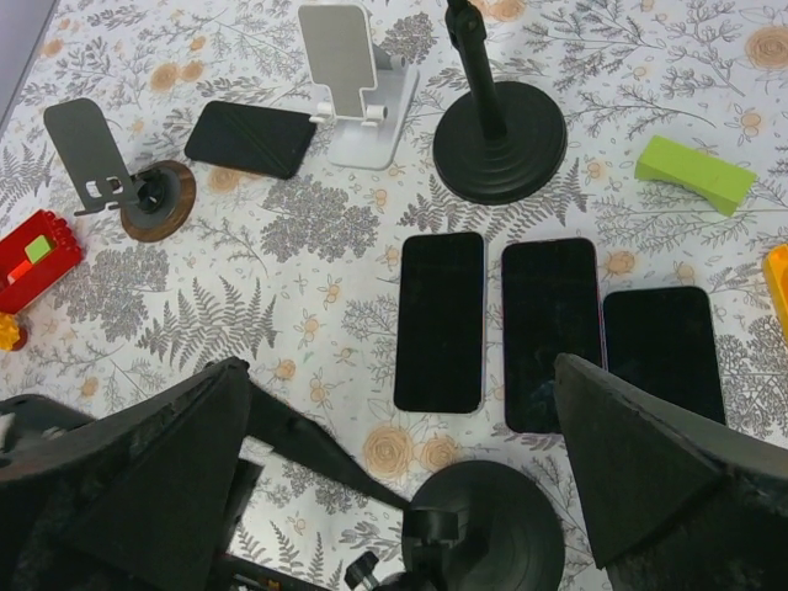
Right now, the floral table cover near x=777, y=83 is 0.422 metres from the gripper tips.
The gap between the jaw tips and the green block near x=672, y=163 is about 0.328 metres.
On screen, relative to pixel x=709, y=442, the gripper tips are higher.
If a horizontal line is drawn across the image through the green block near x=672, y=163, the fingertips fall below it.
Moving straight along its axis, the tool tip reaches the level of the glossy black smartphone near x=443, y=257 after 0.225 metres.
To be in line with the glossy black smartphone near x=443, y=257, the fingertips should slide 0.033 metres to the right.
